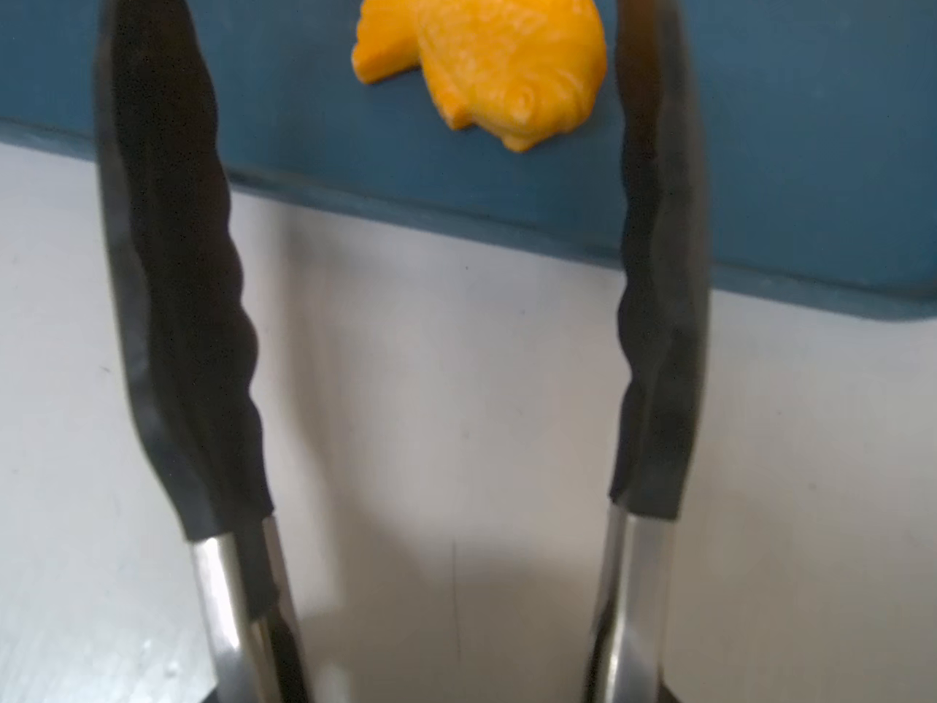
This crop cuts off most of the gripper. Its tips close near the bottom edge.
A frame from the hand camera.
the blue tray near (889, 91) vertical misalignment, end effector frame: 9.9 cm up
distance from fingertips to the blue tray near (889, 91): 17.4 cm
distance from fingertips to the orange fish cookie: 12.8 cm
